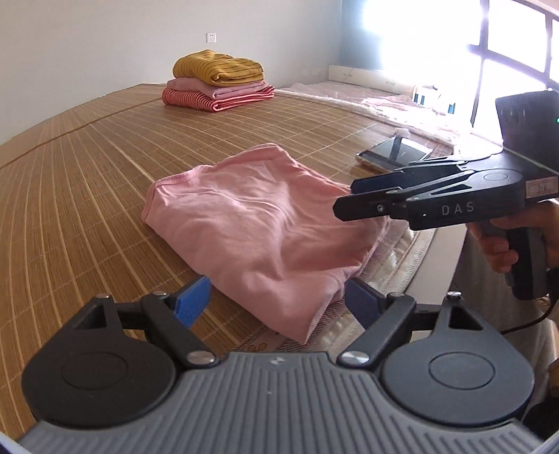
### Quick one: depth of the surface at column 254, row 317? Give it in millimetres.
176 mm

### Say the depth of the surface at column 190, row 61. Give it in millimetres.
529 mm

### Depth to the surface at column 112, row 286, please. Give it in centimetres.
18.7 cm

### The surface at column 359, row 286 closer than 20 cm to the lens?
Yes

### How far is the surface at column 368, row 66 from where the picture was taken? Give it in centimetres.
286.3 cm

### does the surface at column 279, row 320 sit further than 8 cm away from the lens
Yes

